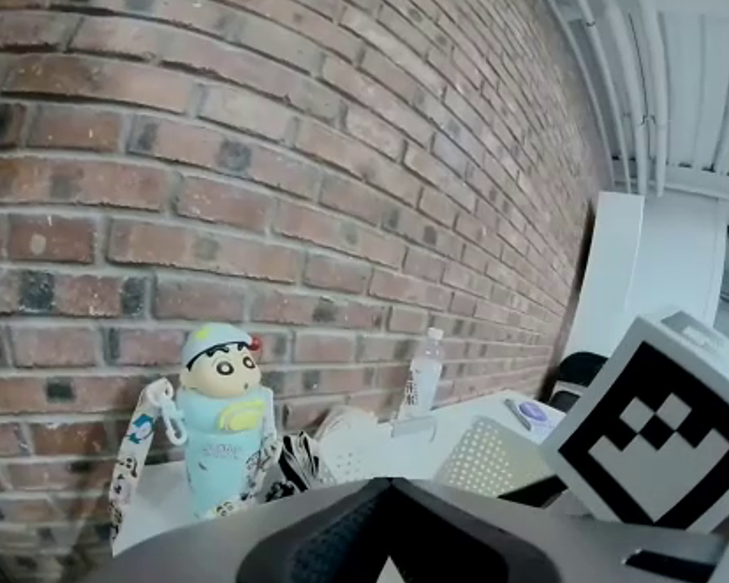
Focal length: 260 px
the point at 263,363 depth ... 359 millimetres
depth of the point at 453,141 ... 522 millimetres
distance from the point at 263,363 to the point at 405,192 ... 367 millimetres
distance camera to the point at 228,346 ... 204 millimetres
